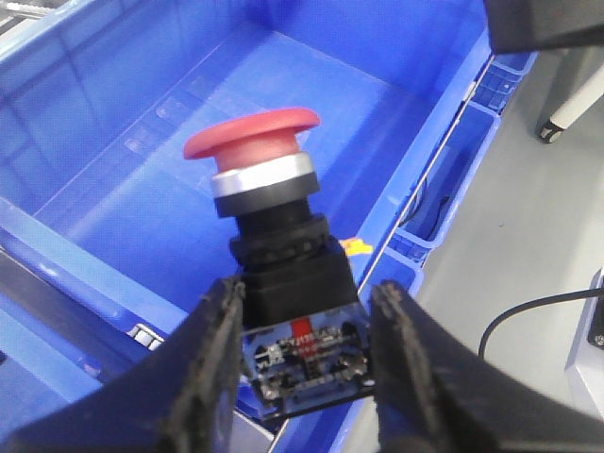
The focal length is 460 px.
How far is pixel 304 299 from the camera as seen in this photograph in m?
0.113

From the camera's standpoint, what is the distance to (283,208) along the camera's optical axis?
114 millimetres

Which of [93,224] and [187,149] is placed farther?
[93,224]

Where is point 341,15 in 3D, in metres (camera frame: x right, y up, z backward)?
(0.046, 0.229, -0.561)

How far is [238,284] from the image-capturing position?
11.0 cm

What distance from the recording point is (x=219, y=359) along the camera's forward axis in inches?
3.44

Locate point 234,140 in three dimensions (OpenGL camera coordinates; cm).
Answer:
(-1.6, 1.6, -11.1)

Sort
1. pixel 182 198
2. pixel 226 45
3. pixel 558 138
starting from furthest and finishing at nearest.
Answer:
pixel 558 138
pixel 226 45
pixel 182 198

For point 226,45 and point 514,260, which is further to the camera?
point 514,260

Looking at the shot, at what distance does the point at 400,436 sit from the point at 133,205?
43.3cm

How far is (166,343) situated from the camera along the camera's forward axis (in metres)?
0.084

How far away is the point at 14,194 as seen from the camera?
0.425 m

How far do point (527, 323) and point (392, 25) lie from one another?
1040 millimetres

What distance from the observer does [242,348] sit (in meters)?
0.113

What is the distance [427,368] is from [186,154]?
0.078 metres

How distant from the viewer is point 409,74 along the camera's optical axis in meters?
0.572

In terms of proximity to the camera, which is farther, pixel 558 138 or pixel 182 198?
pixel 558 138

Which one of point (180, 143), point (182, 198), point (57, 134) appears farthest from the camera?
point (180, 143)

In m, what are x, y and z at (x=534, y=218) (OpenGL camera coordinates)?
(0.724, -0.041, -1.455)

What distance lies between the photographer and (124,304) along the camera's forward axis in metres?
0.261

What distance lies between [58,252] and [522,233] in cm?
141.1

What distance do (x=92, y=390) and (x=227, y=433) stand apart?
6.81 inches

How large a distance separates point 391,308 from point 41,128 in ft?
1.363
